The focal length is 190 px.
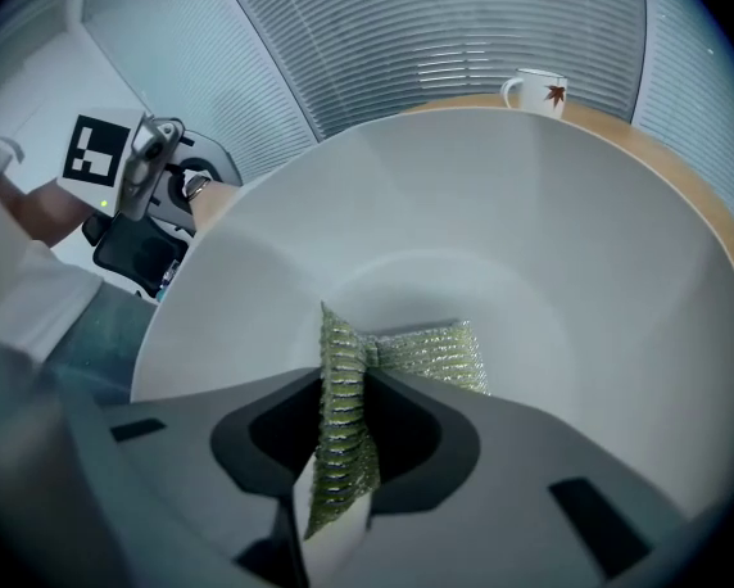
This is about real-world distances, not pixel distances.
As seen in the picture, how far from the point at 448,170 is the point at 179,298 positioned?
0.715ft

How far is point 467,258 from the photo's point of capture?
13.8 cm

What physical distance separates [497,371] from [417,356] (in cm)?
5.4

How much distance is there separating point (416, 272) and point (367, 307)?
0.149ft

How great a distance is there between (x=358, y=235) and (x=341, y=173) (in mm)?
50

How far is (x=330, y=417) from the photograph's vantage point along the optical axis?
8.9cm

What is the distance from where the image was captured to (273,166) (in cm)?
84.6

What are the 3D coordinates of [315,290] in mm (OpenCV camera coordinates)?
(-43, -2, 155)

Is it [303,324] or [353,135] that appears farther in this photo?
[303,324]

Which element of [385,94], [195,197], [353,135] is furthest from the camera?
[385,94]

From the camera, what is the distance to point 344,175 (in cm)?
12.9

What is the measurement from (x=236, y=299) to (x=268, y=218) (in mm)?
68

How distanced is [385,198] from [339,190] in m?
0.036

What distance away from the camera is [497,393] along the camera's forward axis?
107mm

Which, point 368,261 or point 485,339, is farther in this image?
point 368,261

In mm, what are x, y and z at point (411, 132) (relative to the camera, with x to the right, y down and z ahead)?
(34, -113, 110)

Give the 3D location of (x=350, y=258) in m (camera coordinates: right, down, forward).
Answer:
(-0.013, -0.029, 0.154)

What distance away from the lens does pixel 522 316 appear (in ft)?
0.388

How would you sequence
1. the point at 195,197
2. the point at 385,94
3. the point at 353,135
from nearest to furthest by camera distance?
the point at 353,135 → the point at 195,197 → the point at 385,94

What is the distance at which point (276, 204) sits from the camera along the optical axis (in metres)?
0.130

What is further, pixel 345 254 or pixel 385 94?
pixel 385 94

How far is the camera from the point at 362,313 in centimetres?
14.7

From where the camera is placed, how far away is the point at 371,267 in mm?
153
